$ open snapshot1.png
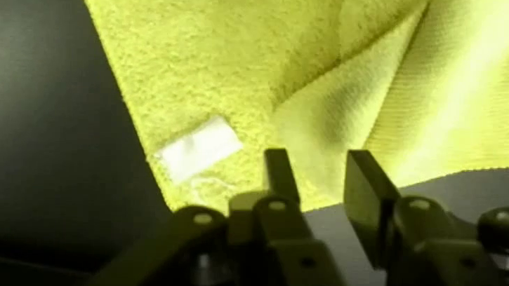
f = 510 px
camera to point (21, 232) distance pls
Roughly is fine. 0.27 m
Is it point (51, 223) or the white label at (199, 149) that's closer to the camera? the white label at (199, 149)
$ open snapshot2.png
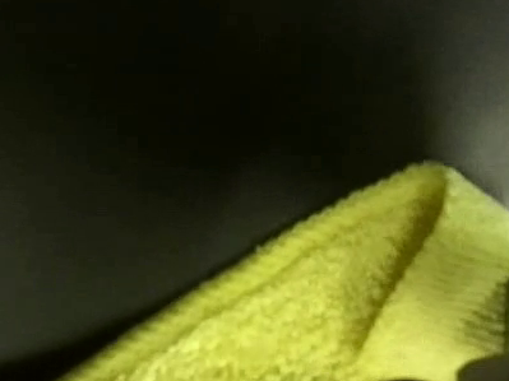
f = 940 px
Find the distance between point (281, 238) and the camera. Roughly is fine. 0.18 m
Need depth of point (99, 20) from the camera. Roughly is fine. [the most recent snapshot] 0.17 m
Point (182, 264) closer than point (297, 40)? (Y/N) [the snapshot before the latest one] Y
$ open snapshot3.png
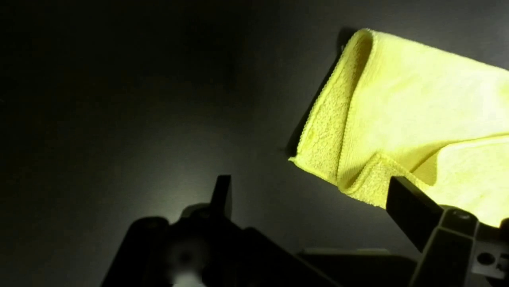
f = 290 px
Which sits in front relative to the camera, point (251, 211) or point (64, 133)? point (64, 133)
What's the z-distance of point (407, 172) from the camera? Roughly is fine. 0.23 m
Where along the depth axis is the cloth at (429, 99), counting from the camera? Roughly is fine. 0.23 m
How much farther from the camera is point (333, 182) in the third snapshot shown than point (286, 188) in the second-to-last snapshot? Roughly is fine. 0.05 m
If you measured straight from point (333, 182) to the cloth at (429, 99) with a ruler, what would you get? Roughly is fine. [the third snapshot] 0.10 m
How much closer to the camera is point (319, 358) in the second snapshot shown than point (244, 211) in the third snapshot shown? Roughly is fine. 0.08 m
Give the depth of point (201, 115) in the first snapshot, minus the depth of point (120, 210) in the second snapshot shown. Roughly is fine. 0.03 m
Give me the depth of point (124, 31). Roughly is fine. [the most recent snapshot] 0.20 m
